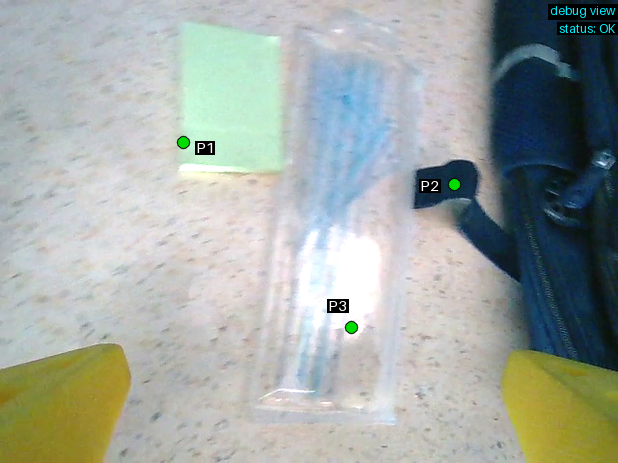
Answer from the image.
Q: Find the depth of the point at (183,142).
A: 18.5 cm
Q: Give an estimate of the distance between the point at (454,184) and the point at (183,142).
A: 15.0 cm
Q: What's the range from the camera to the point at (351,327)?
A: 21.6 cm
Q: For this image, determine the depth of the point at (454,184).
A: 21.6 cm
